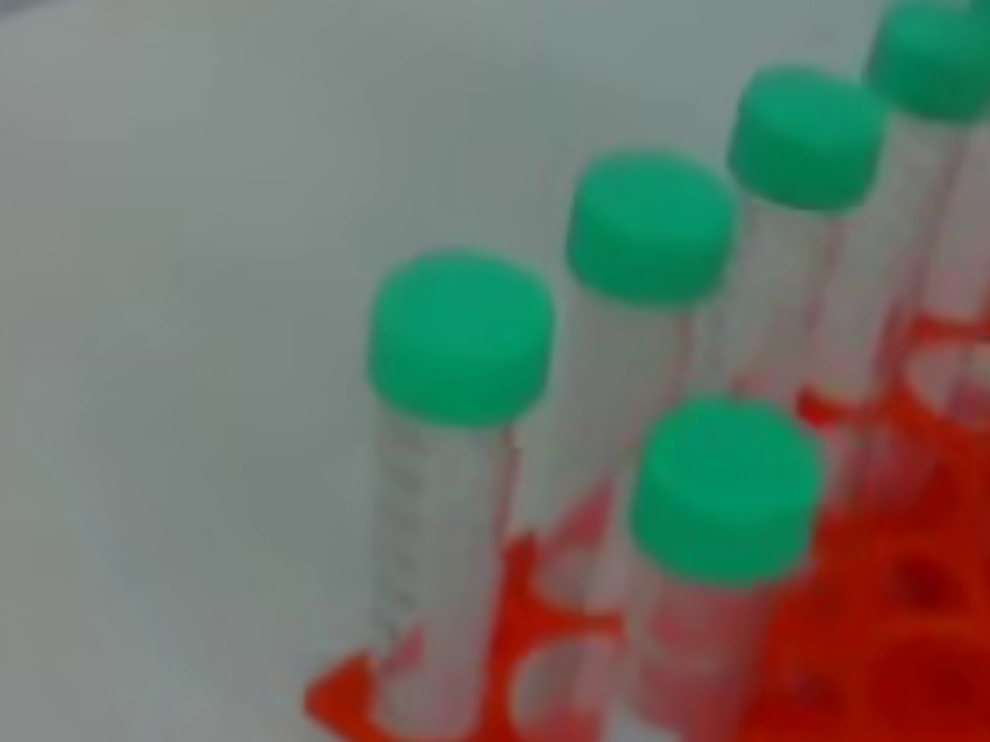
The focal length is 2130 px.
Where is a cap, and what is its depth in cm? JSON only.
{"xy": [460, 320], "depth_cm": 23.6}
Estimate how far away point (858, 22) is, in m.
0.569
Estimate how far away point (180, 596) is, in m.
0.362
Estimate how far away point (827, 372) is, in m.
0.343
